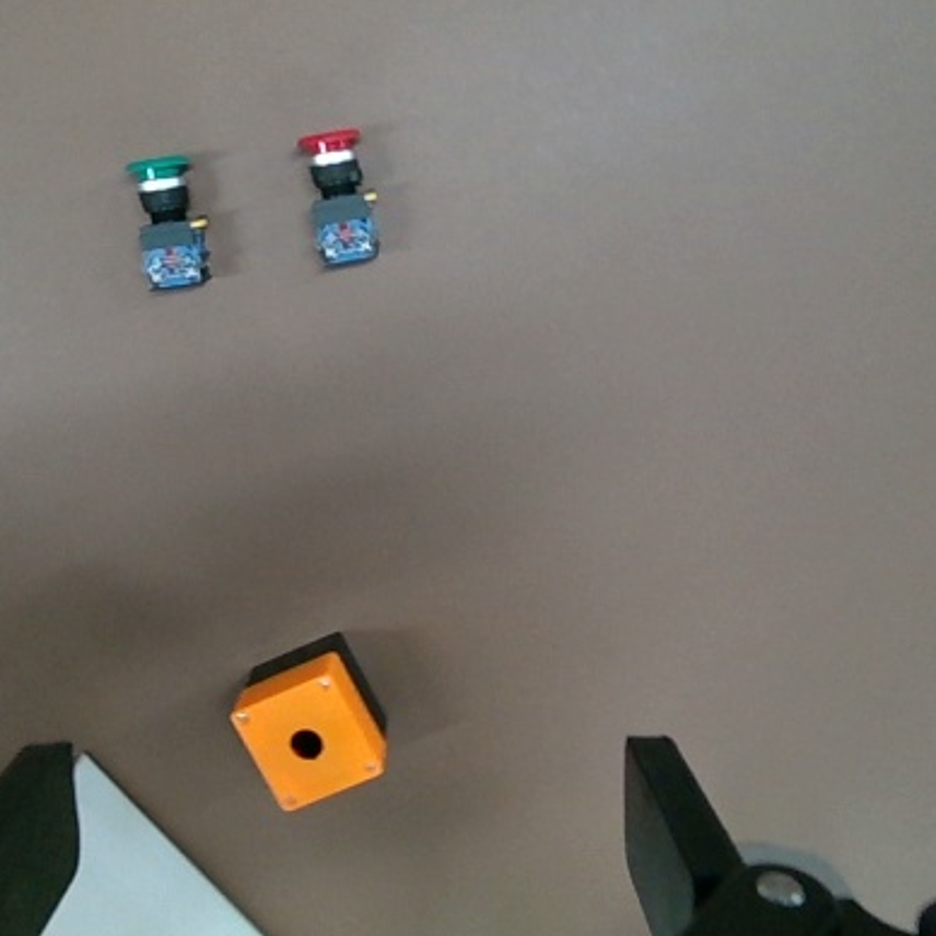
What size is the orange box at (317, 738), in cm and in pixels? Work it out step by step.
Actual size ≈ 8.7 cm
Edges: (280, 668), (344, 790)
Size in pixels = √((344 − 280)² + (790 − 668)²) = 138 px
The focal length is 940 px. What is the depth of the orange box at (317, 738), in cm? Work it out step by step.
Depth = focal length × actual size / size in pixels = 940 × 8.7 / 138 = 59.3 cm
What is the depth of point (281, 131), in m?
0.574
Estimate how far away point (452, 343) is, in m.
0.599
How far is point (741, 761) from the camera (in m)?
0.657
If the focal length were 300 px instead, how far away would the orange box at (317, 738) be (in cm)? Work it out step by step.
Depth = focal length × actual size / size in pixels = 300 × 8.7 / 138 = 18.9 cm
